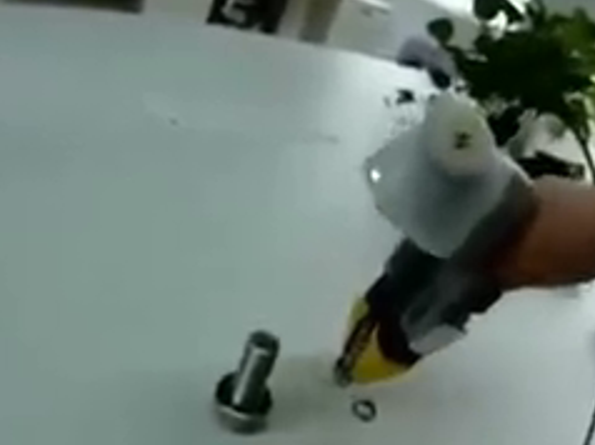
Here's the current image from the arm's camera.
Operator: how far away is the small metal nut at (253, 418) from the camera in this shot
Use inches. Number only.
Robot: 12.4
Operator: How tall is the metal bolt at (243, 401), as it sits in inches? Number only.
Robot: 2.6
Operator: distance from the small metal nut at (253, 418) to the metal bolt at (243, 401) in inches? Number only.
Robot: 0.5
